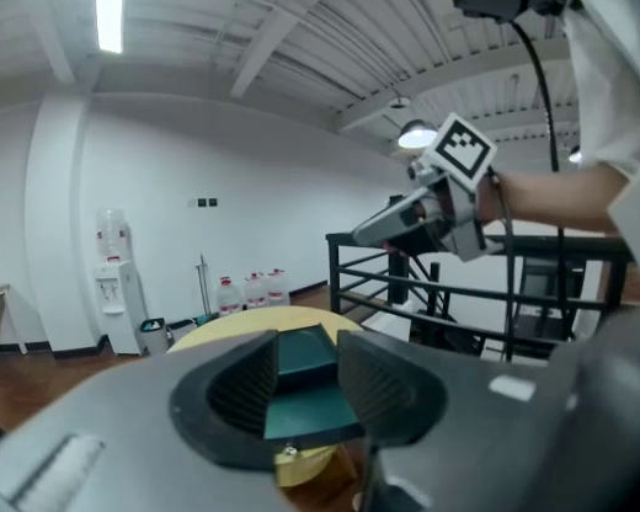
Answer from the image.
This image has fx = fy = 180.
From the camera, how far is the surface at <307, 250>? 2.672 m
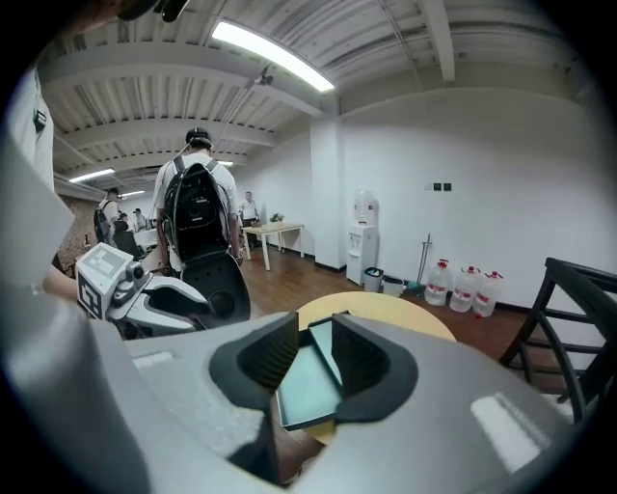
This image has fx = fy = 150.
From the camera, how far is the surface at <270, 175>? 3.235 m
